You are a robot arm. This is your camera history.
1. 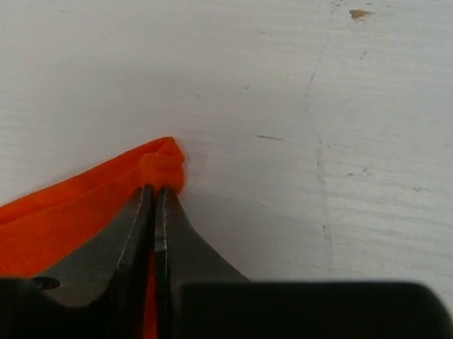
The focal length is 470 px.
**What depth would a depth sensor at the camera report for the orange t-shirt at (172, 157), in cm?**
Approx. 15.1 centimeters

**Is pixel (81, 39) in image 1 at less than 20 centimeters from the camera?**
Yes

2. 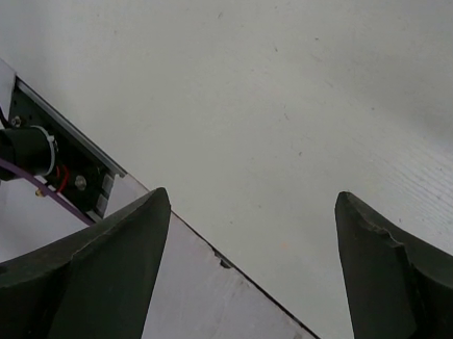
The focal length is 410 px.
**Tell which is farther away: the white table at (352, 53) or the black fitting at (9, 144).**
The black fitting

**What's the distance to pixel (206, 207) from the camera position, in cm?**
Approx. 41.1 centimeters

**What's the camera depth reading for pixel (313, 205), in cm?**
Approx. 33.9 centimeters

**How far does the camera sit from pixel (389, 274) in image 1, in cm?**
Approx. 14.9 centimeters

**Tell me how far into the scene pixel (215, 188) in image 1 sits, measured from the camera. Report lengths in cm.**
Approx. 15.2 centimeters

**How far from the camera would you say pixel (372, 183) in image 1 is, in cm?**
Approx. 15.0 centimeters

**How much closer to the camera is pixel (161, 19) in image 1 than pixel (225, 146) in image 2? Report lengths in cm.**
23.0 centimeters

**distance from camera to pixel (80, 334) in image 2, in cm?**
Approx. 8.6 centimeters

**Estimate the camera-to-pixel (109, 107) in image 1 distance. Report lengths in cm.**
Approx. 15.5 centimeters

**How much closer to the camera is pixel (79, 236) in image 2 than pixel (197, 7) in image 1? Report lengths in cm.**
5.2 centimeters

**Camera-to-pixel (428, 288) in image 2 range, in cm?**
Approx. 6.6 centimeters

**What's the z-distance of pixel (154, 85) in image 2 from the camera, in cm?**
Approx. 42.9 centimeters

